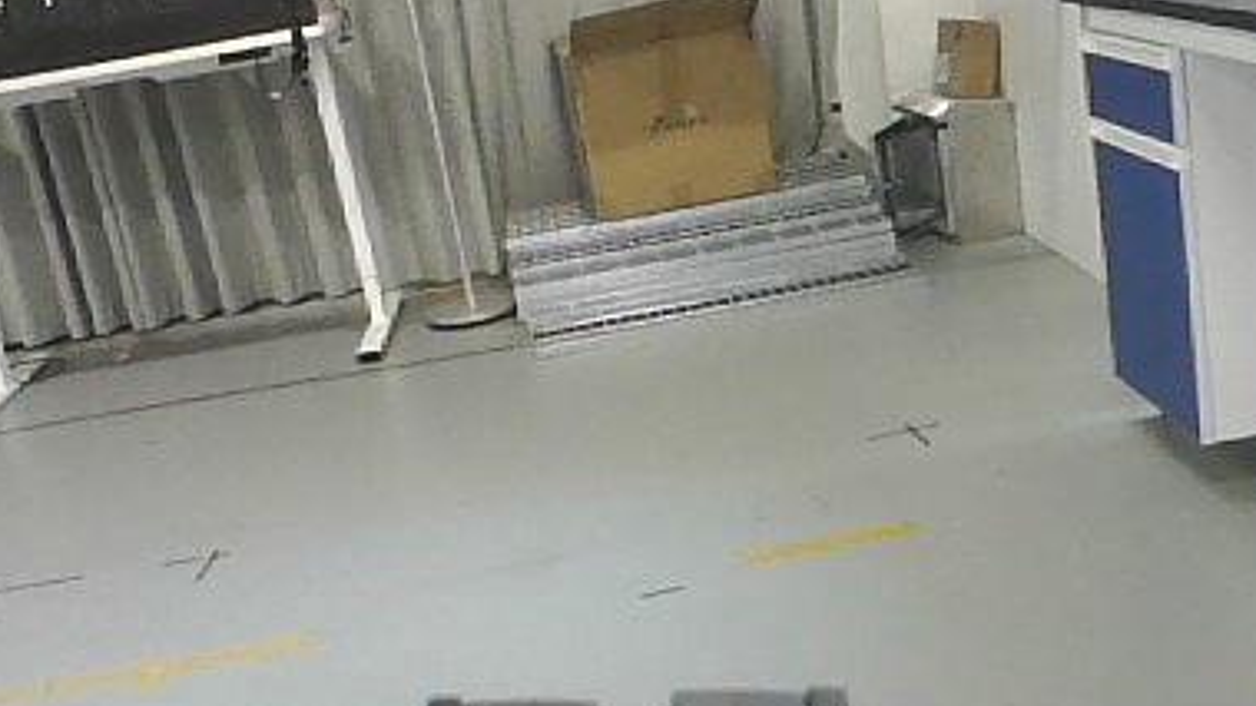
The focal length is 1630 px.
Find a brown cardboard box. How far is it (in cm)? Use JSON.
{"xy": [664, 74], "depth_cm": 414.5}
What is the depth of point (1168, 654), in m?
2.054
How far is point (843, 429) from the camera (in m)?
3.064
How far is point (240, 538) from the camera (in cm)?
302.1
